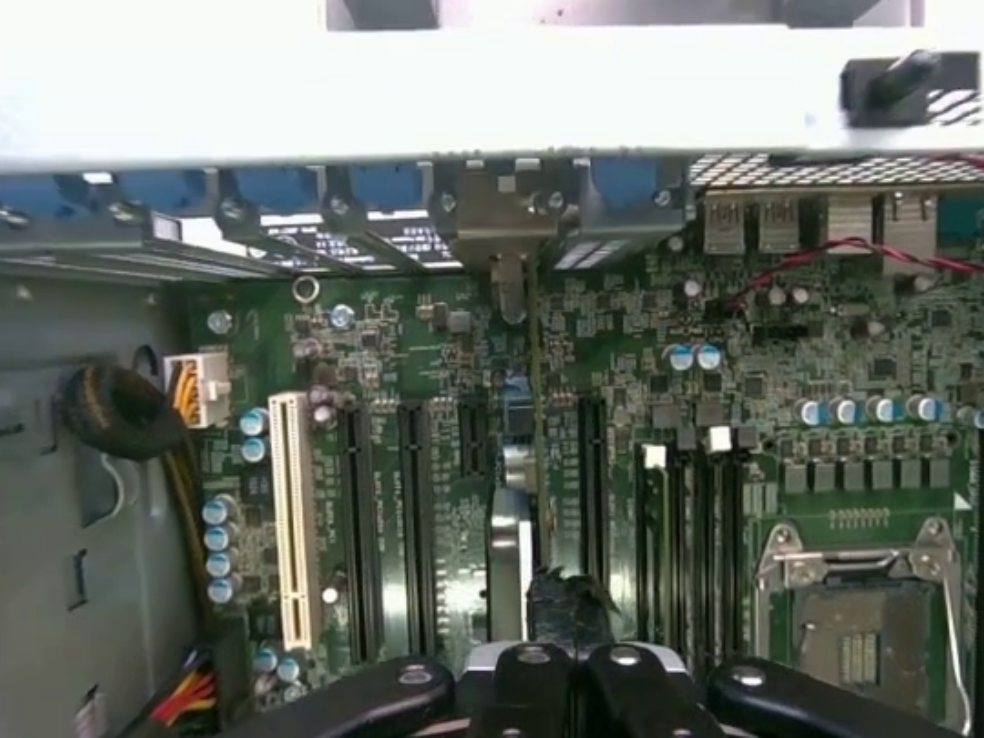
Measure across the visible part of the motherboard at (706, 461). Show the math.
Actual size ≈ 27.5 cm
Opposite edges: (203, 461), (981, 461)
Apparent size = 981 - 203 = 778 px
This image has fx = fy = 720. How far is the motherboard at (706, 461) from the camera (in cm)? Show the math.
Depth = focal length * actual size / apparent size = 720 * 27.5 / 778 = 25.4 cm
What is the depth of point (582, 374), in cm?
24.9
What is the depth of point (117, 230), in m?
0.134
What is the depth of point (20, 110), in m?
0.092
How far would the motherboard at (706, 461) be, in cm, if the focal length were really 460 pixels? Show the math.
Depth = focal length * actual size / apparent size = 460 * 27.5 / 778 = 16.3 cm
